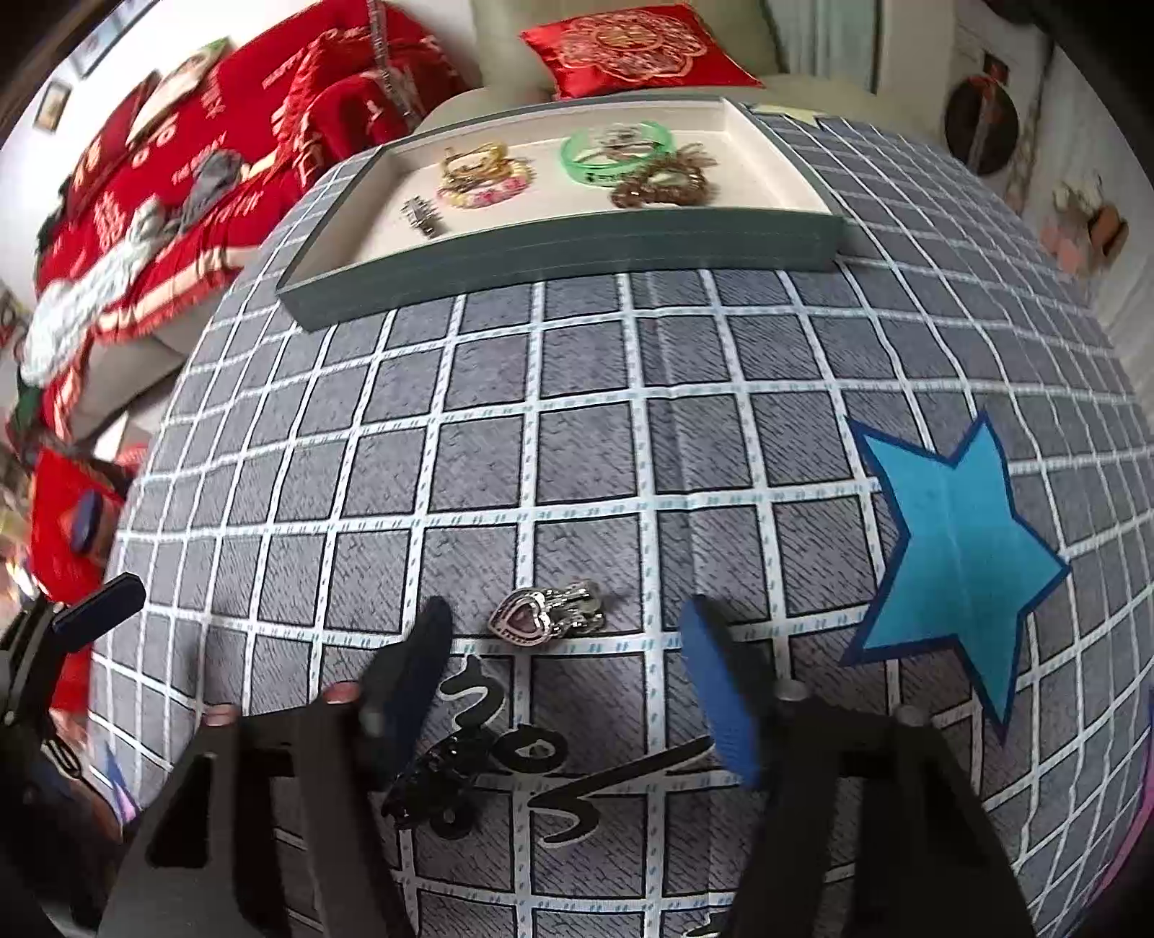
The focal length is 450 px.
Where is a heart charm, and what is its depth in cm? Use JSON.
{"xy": [545, 614], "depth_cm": 12.8}
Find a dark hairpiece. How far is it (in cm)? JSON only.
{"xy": [440, 782], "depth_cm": 10.2}
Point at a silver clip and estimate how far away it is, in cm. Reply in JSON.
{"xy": [420, 216], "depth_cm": 23.3}
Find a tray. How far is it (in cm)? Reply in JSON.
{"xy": [563, 249], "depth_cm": 17.4}
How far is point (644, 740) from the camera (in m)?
0.110
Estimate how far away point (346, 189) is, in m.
0.234
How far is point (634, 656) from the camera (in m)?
0.121
